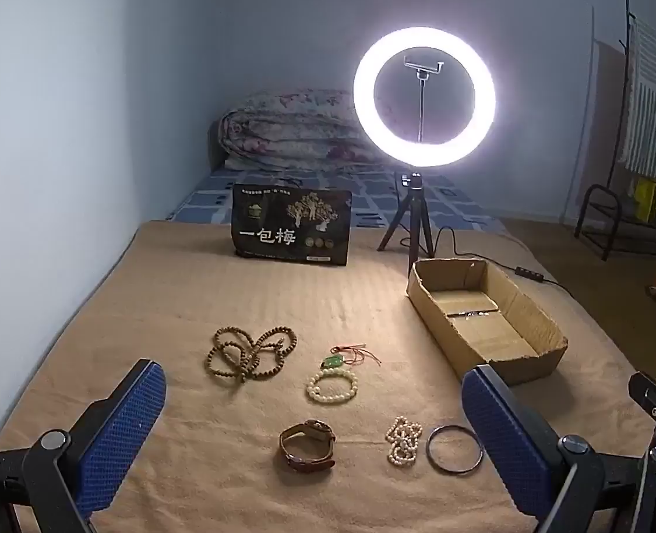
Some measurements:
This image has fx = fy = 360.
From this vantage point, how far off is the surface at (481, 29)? 151.7 cm
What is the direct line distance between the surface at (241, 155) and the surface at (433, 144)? 90.8 cm
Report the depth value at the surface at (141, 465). 29.6 cm
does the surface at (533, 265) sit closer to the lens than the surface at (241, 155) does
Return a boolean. True
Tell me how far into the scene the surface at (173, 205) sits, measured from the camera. 98.2 cm
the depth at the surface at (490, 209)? 205.8 cm
